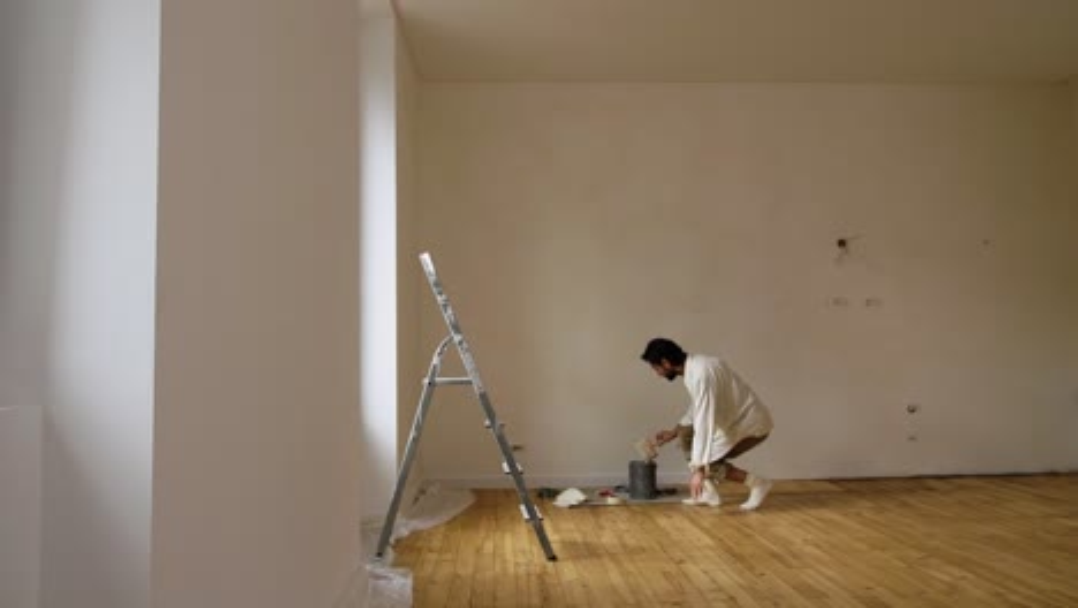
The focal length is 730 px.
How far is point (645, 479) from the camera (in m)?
4.61
